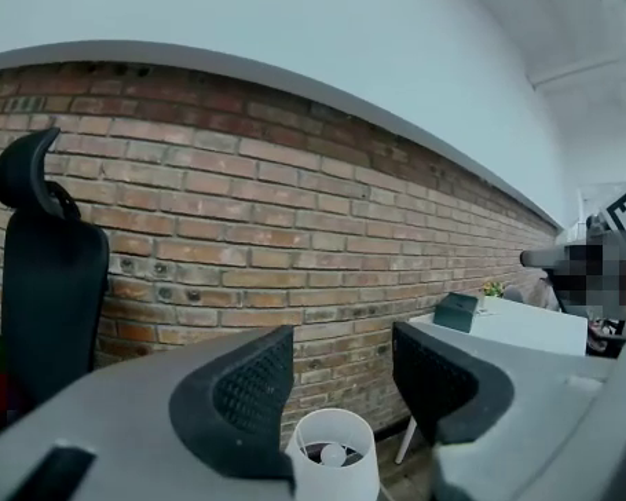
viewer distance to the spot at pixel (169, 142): 0.463 m
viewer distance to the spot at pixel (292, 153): 0.571 m
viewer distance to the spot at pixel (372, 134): 0.645 m
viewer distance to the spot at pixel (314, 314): 0.664 m
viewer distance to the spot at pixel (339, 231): 0.655 m
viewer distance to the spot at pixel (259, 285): 0.596 m
